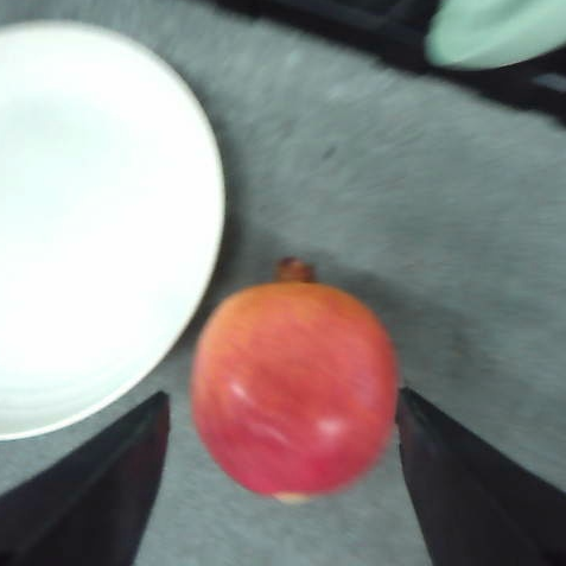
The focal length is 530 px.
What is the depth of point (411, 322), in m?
0.24
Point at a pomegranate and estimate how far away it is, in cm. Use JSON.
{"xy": [293, 385], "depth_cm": 17.2}
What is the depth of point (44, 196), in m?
0.28
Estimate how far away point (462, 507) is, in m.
0.09
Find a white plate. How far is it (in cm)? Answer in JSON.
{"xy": [59, 186], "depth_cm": 27.6}
